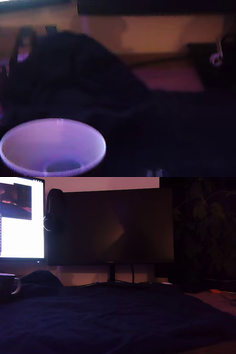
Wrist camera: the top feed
Seen from the camera, the cup at (51,175) lies at a depth of 28.8 centimetres.
The image puts point (181,110) at a depth of 49.3 centimetres.
Looking through the camera, point (228,62) is about 63.5 centimetres away.
